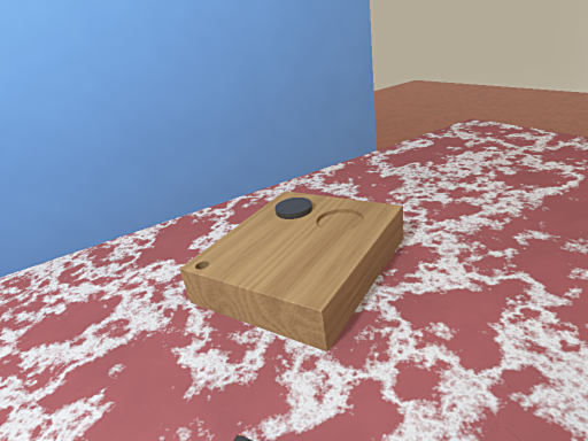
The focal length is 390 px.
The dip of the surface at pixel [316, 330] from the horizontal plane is 90 deg.
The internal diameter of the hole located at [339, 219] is 1.8 in.
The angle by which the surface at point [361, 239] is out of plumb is 90 deg.
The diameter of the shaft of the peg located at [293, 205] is 1.5 in.
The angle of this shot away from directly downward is 63 deg.
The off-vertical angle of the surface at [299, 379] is 90 deg.
